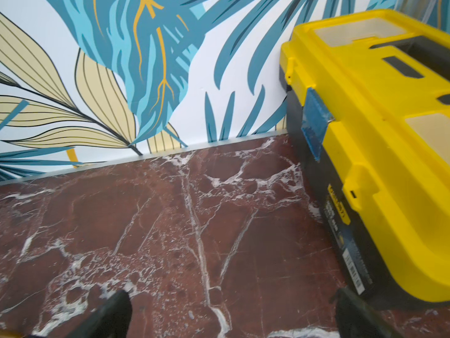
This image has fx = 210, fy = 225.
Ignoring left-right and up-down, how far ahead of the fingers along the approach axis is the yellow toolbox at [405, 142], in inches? 3.2 inches
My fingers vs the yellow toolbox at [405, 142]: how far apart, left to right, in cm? 12.1 centimetres right
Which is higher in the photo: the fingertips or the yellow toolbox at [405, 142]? the yellow toolbox at [405, 142]
